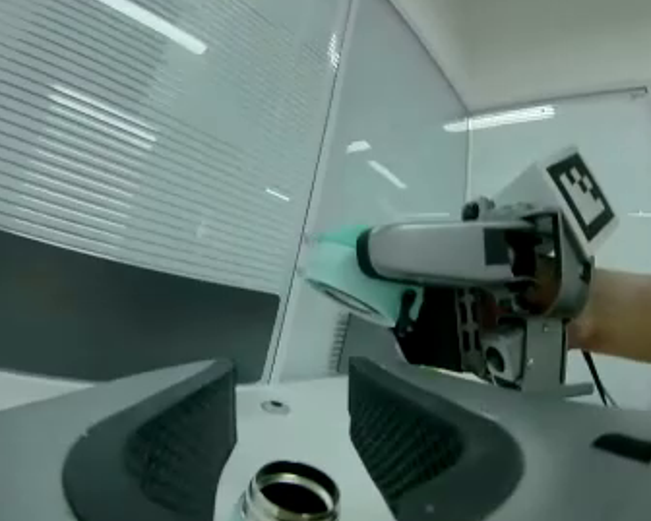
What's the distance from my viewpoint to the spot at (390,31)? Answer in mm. 1091 mm from the camera.
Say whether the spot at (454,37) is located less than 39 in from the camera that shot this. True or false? False
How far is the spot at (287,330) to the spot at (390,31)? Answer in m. About 1.325 m.
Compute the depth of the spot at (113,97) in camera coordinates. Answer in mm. Somewhere near 435 mm.
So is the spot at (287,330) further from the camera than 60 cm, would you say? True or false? True
